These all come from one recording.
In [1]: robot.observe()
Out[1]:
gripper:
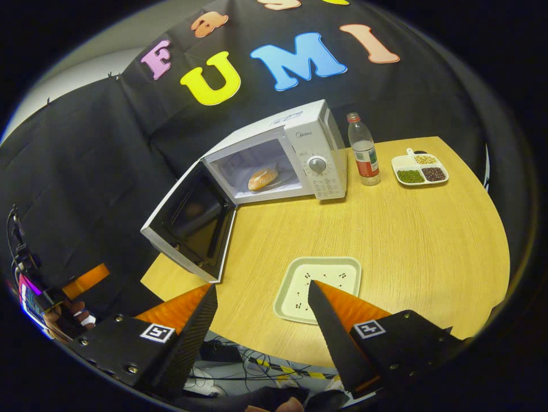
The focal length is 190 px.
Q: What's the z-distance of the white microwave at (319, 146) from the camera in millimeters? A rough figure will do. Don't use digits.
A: three hundred sixty-four millimetres
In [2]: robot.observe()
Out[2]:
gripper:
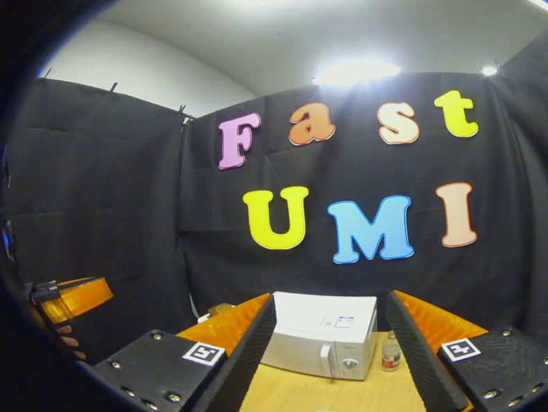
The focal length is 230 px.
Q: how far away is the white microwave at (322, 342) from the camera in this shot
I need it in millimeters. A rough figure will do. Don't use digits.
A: four hundred seventy millimetres
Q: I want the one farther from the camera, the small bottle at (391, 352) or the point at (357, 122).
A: the point at (357, 122)
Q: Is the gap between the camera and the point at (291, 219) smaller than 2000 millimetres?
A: yep
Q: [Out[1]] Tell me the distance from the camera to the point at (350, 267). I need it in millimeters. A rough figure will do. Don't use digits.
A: two hundred ninety millimetres
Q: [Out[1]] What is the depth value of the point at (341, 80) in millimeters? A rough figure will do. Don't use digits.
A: five hundred fifty-nine millimetres
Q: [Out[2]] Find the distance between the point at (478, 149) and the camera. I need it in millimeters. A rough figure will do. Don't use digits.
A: six hundred fifty-five millimetres
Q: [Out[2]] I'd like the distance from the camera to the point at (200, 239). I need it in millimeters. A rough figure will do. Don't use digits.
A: one thousand two hundred forty-four millimetres
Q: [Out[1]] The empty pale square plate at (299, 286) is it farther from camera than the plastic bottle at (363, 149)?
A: nope
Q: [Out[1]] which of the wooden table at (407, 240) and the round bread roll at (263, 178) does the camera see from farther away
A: the round bread roll
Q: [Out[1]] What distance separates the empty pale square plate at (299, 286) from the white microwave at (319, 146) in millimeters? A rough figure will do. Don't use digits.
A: three hundred twenty-two millimetres
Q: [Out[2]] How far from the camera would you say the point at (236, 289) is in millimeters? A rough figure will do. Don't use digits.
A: one thousand one hundred fifty-two millimetres
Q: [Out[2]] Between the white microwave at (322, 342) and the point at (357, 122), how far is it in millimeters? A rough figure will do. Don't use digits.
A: one thousand eighteen millimetres
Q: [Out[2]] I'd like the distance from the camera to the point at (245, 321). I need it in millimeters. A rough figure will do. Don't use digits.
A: one hundred fourteen millimetres
